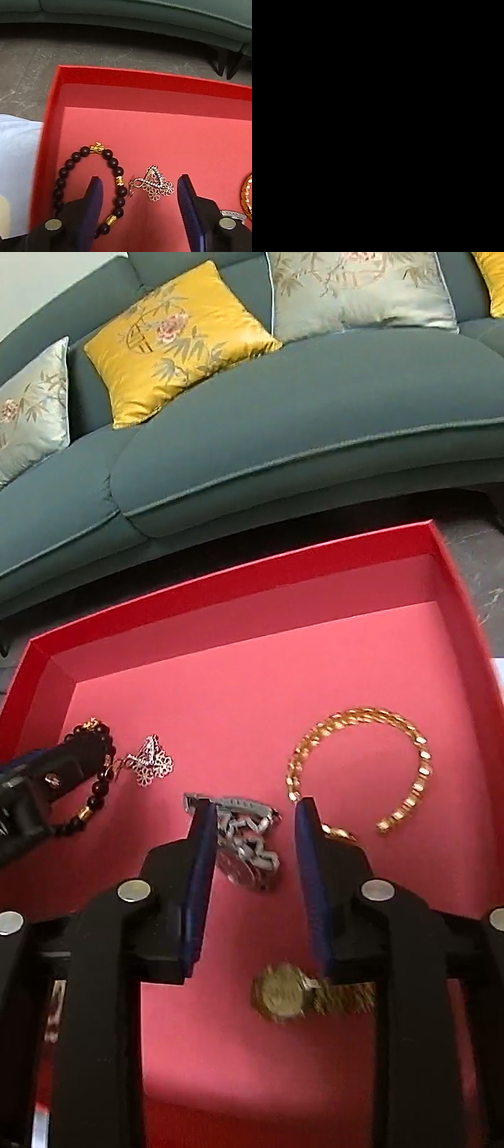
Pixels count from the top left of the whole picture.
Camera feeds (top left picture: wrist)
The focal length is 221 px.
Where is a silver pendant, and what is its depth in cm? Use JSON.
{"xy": [153, 184], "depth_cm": 16.6}
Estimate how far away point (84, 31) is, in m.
0.858
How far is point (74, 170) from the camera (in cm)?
15.9
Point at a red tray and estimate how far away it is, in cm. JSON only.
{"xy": [175, 88], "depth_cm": 17.6}
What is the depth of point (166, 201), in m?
0.161
